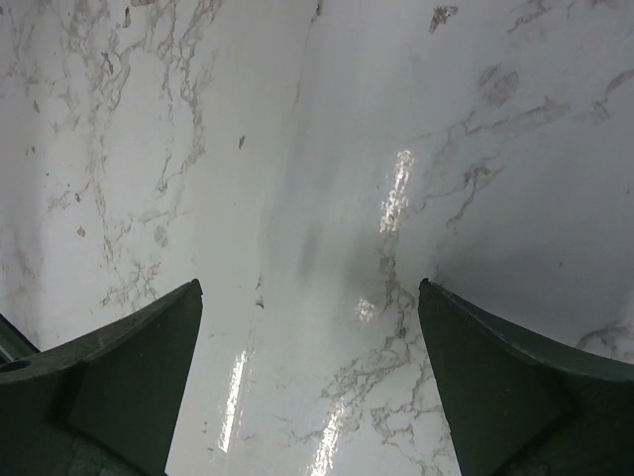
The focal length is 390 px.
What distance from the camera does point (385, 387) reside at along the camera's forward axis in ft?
0.55

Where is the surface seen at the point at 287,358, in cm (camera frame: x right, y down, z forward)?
(-1.4, 6.0, 19.6)

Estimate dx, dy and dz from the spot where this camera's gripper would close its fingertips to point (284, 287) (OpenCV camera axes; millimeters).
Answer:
(-13, 3, 41)

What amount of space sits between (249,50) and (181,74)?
0.05 metres

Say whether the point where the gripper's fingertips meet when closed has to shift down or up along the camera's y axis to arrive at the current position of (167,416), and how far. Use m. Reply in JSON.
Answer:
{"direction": "down", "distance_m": 0.032}

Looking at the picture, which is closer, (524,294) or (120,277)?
(524,294)

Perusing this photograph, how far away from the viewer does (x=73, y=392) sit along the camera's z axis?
0.232 feet

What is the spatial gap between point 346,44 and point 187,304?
0.12m

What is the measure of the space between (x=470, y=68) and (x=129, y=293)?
0.24 m

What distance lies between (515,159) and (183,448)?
261mm

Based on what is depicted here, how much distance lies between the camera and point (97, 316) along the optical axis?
0.29 metres

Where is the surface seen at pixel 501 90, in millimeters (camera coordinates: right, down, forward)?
(63, -50, 129)

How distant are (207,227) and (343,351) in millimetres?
99

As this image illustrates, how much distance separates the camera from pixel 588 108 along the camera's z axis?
0.386 ft

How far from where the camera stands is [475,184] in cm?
13.8

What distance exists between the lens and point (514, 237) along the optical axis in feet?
0.44

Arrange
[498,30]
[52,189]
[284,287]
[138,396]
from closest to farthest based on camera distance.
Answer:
[138,396], [498,30], [284,287], [52,189]

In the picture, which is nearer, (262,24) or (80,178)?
(262,24)

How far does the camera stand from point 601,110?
0.381 ft

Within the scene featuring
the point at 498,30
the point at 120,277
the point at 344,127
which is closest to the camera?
the point at 498,30

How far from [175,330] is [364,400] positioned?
0.315ft

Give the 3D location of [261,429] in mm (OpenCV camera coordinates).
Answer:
(-30, 106, 214)

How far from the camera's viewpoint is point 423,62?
142mm

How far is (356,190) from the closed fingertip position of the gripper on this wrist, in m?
0.05

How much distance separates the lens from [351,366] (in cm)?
17.7

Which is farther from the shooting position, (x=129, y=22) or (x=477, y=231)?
(x=129, y=22)

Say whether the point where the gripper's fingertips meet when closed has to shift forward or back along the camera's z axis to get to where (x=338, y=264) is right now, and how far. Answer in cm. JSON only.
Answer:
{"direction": "forward", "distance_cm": 2.3}
